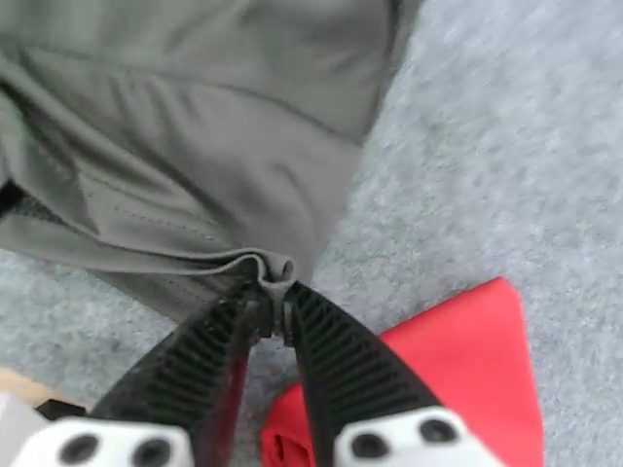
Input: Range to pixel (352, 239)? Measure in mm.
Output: 197
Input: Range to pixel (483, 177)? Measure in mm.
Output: 217
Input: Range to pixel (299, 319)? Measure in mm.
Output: 116
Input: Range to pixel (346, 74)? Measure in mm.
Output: 180
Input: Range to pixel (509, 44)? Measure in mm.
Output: 206
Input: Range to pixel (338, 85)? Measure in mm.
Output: 179
